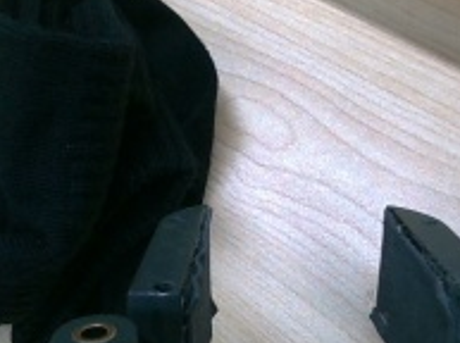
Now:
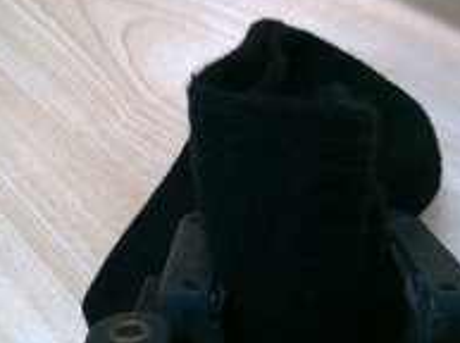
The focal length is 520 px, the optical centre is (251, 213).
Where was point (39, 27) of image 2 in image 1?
out of view
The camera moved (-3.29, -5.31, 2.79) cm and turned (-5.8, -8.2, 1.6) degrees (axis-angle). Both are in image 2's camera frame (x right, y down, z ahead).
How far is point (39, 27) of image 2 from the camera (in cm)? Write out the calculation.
Match in image 1: out of view, so can't triangulate
Depth by eye ≈ 18.6 cm
